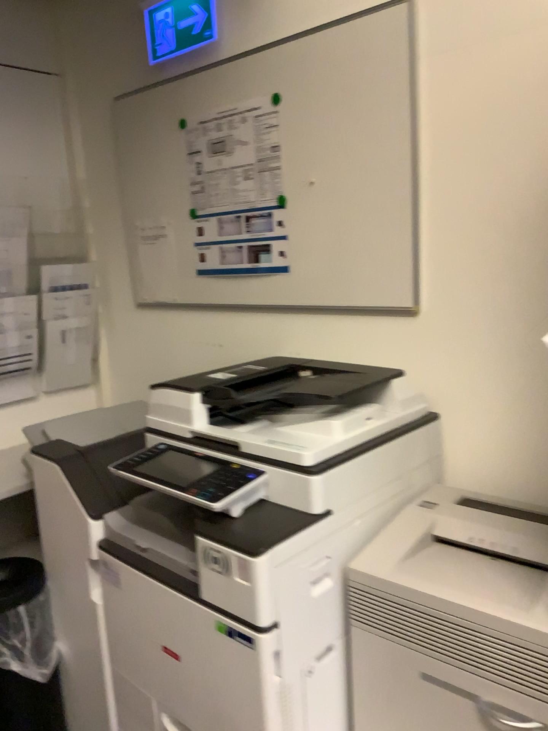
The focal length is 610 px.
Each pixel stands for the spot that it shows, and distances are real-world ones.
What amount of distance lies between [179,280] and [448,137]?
1.04 meters

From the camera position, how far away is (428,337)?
1.57 metres

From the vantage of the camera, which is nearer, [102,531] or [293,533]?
[293,533]

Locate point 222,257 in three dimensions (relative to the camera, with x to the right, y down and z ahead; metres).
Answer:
(-0.16, -0.33, 1.98)

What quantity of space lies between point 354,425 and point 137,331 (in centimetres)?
125

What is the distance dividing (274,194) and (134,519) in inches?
39.0

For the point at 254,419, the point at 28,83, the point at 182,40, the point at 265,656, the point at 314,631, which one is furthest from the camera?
the point at 28,83

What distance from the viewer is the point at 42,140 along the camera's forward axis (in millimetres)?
2340

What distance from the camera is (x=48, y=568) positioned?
1.77 metres

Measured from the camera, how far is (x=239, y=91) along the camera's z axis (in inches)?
71.5

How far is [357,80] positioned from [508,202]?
0.51 m

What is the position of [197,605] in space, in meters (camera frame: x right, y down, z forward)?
(-0.15, 0.50, 1.24)

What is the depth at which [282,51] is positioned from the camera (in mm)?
1695

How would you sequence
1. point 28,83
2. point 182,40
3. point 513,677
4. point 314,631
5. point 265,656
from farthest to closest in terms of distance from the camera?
point 28,83 → point 182,40 → point 314,631 → point 265,656 → point 513,677

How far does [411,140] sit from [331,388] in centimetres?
64

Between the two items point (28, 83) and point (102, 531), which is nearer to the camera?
point (102, 531)

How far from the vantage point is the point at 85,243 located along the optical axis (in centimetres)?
246

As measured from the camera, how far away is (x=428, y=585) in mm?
1141

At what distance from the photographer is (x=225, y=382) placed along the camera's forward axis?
157cm

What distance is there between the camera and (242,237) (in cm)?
191

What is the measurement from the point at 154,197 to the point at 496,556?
1588 millimetres

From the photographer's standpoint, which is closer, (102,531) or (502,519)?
(502,519)

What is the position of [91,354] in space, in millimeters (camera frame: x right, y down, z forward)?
(-745, -14, 2506)
